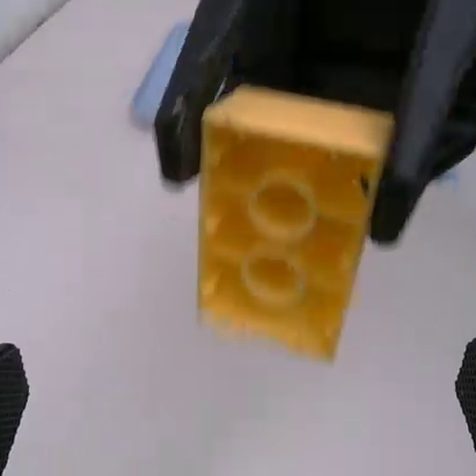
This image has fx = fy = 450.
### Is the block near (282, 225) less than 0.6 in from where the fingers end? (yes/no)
no

